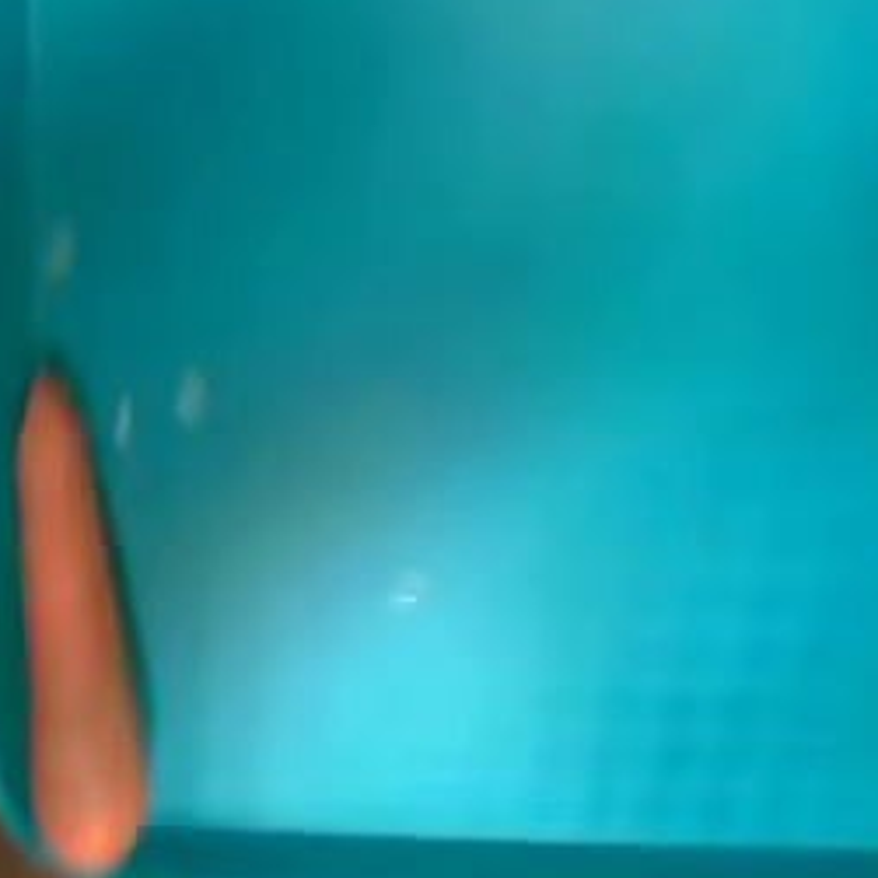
Next: overall length of the carrot seen at (x=92, y=788). about 5 inches
Depth of the carrot seen at (x=92, y=788) from the viewer? about 11 inches
